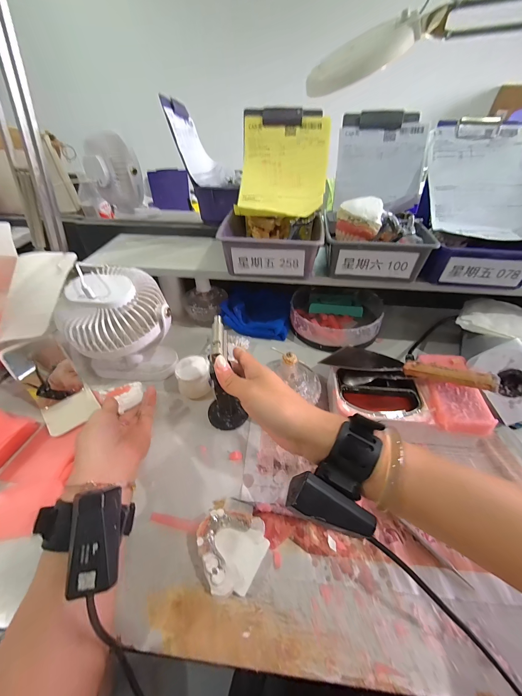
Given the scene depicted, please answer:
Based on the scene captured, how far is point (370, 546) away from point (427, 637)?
7.3 centimetres

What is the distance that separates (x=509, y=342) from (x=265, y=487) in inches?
15.17

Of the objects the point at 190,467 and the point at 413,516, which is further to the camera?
the point at 190,467

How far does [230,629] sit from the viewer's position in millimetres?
240

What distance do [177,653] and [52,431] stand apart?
0.31 m

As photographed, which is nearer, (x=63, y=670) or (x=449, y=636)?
(x=63, y=670)

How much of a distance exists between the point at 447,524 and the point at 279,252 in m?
0.37

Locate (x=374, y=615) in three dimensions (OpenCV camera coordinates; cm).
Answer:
(10.5, 24.8, 24.7)

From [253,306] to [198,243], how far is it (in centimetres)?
19.2

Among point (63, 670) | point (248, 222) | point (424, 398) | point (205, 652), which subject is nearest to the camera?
point (63, 670)

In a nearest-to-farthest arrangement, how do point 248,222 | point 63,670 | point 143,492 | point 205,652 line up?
1. point 63,670
2. point 205,652
3. point 143,492
4. point 248,222

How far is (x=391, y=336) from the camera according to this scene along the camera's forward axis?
1.954ft

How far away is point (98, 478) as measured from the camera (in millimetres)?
249

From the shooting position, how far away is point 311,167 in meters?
0.48

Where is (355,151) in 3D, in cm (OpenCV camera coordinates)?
(17.0, -35.4, 48.2)

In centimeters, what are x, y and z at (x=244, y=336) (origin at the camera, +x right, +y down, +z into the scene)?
(-3.1, -2.2, 52.4)

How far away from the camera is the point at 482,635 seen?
0.788 ft

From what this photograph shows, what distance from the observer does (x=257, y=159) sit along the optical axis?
495 millimetres

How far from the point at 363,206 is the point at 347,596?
1.558 feet

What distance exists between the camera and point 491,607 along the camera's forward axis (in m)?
0.25

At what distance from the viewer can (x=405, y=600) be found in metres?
0.25

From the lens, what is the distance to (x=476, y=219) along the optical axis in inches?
17.62

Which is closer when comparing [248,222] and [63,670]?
[63,670]
